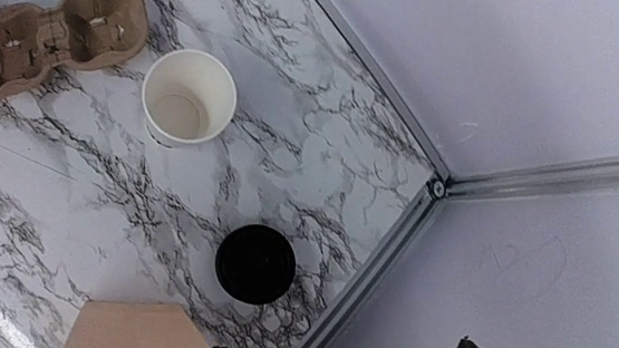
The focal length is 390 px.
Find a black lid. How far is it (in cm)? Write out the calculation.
Position in the image: (254, 263)
Edge pixels: (215, 264), (295, 264)
Apparent size = 295 - 215 = 80 px
Physical size ~ 9.0 cm
Depth = focal length * physical size / apparent size = 390 * 9.0 / 80 = 43.9 cm
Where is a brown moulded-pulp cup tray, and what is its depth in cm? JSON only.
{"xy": [96, 27], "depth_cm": 36.6}
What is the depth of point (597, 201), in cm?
43.1
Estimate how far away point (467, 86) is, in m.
0.518
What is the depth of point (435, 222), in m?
0.643
